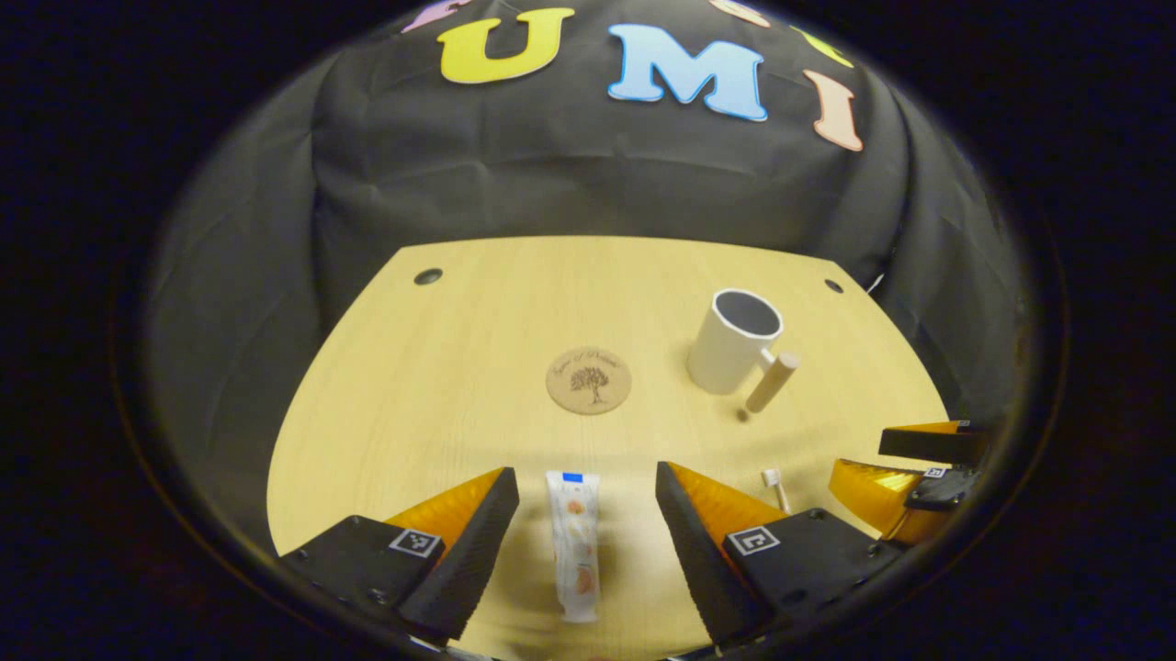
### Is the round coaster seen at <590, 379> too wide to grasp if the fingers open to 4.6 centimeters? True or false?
True

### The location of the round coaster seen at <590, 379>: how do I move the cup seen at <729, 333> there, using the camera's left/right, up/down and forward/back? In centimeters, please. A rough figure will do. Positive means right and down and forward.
[-14, +6, +6]

